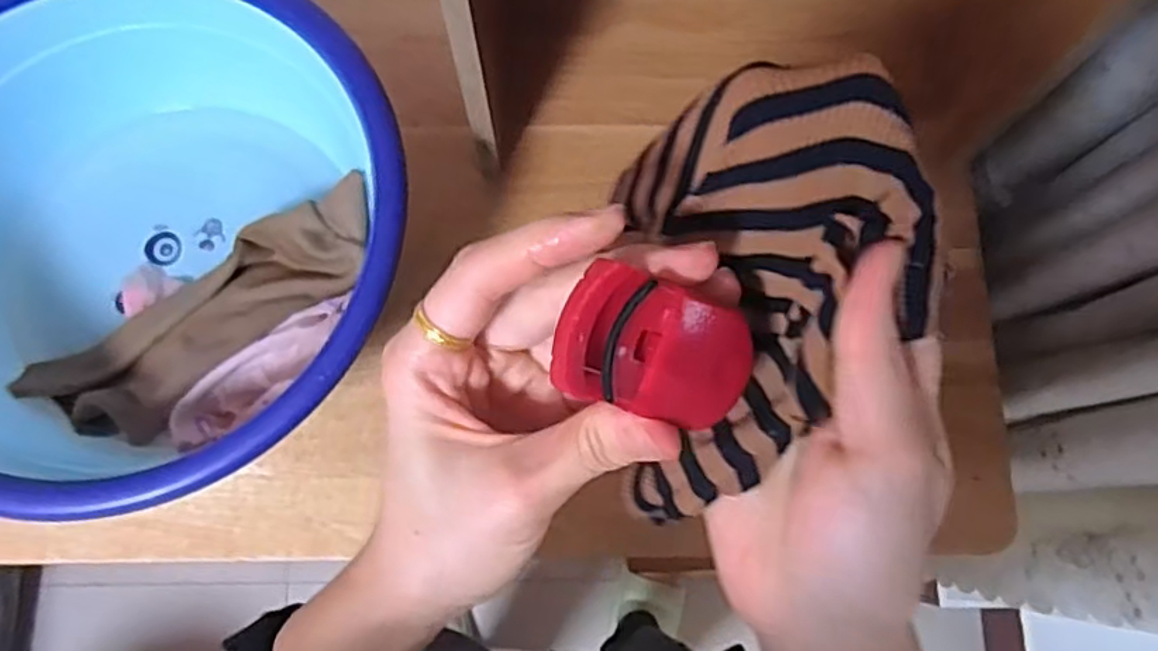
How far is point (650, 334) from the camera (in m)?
0.217
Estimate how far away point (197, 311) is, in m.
0.597
